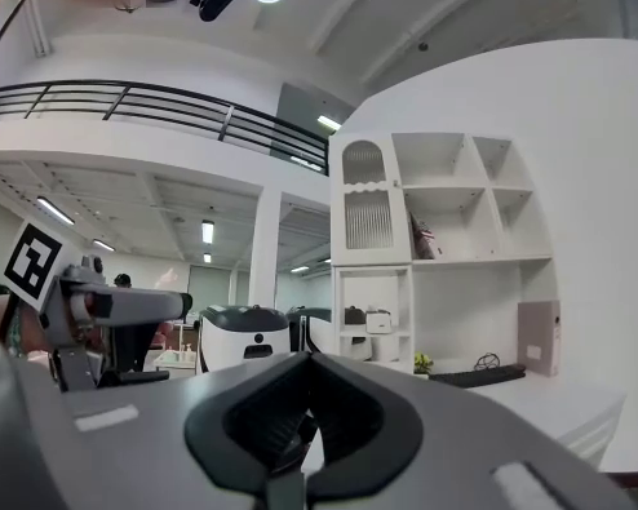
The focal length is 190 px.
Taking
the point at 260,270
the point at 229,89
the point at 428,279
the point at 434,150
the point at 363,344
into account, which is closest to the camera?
the point at 434,150

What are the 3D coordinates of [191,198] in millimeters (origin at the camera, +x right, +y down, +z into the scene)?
(-1972, -899, 2644)

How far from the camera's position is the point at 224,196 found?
8.774 ft

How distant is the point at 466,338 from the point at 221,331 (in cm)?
136.1

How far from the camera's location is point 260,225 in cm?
198.5

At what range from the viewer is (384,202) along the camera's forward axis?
0.756 metres

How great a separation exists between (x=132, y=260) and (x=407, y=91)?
6.726 meters

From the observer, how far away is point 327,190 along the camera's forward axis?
2.513 meters

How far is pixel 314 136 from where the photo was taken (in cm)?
282.8

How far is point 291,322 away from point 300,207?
1574 millimetres

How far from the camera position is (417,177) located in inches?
40.61

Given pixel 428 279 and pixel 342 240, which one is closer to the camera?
pixel 342 240

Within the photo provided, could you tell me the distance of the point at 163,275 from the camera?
14.707 feet

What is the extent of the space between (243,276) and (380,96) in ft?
16.299

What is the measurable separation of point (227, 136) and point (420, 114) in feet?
7.488

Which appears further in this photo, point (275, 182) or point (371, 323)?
point (275, 182)

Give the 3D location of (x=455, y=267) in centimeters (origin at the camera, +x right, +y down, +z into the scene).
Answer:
(59.5, 5.4, 75.9)

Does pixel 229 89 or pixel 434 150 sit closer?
pixel 434 150

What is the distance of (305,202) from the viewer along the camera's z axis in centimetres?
237.2

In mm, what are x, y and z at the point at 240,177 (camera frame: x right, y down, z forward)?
(-828, -833, 1918)

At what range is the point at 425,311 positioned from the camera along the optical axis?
123.6cm

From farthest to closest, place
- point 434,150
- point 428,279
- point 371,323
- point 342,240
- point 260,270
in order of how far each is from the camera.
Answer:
1. point 260,270
2. point 428,279
3. point 434,150
4. point 342,240
5. point 371,323

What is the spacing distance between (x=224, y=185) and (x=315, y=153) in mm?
1591
